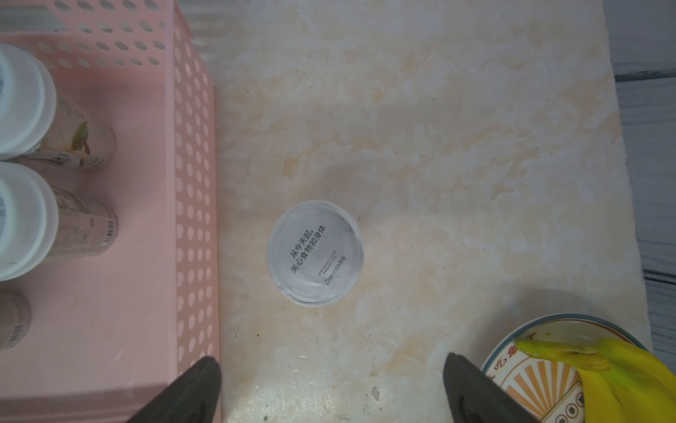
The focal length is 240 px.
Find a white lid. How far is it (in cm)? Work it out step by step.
Pixel: (315, 253)
Edge pixels: (267, 259), (362, 247)
Size in pixels = √((362 − 267)² + (259 − 247)²) = 96 px
True size ≈ 6.9 cm
Depth = focal length × true size ÷ size in pixels = 240 × 6.9 ÷ 96 = 17.2 cm
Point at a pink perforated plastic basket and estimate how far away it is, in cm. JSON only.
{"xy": [125, 307], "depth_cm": 21.0}
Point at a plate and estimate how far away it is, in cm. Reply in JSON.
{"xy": [543, 384], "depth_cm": 22.0}
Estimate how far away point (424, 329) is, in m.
0.226
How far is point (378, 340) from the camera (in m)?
0.223
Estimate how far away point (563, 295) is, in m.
0.236
